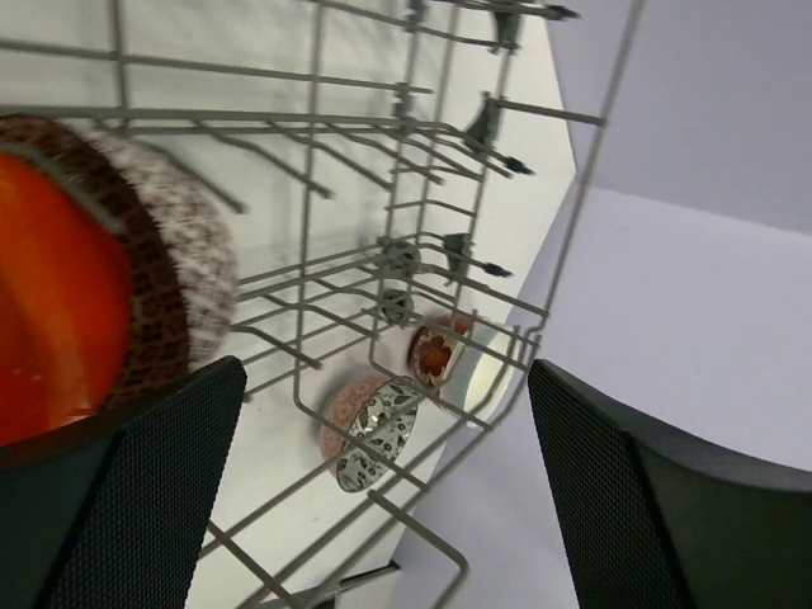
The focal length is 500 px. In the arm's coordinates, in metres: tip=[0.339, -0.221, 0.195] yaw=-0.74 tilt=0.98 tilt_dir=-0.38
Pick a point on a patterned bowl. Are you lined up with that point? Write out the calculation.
Patterned bowl: pixel (368, 402)
Spot straight below the gripper: (236, 293)
Gap right in the image ≈ 0.147 m
Gap up in the image ≈ -0.210 m
Image right, in the arm's axes = (cos(yaw), sin(yaw)) = (cos(-0.74), sin(-0.74)) = (0.738, -0.674)
Image up, in the arm's axes = (-sin(yaw), cos(yaw)) = (0.674, 0.738)
Move = gap right · image right + gap up · image up = 0.147 · (0.738, -0.674) + (-0.210) · (0.674, 0.738) = (-0.033, -0.254) m
Target = tip + move = (0.339, -0.221) + (-0.033, -0.254) = (0.306, -0.475) m
Distance to move = √((-0.033)² + (-0.254)²) = 0.256 m
Lined up (within 0.02 m)? 0.256 ≥ 0.02, so no
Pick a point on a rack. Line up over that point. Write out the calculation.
Rack: pixel (343, 159)
Spot straight below the gripper: (236, 293)
Gap right in the image ≈ 0.165 m
Gap up in the image ≈ -0.008 m (as if seen from straight overhead; perspective puts the point's pixel above the landing spot)
Image right, in the arm's axes = (cos(yaw), sin(yaw)) = (cos(-0.74), sin(-0.74)) = (0.738, -0.674)
Image up, in the arm's axes = (-sin(yaw), cos(yaw)) = (0.674, 0.738)
Move = gap right · image right + gap up · image up = 0.165 · (0.738, -0.674) + (-0.008) · (0.674, 0.738) = (0.116, -0.117) m
Target = tip + move = (0.339, -0.221) + (0.116, -0.117) = (0.455, -0.338) m
Distance to move = √(0.116² + (-0.117)²) = 0.165 m
Lined up already (within 0.02 m)? 0.165 ≥ 0.02, so no
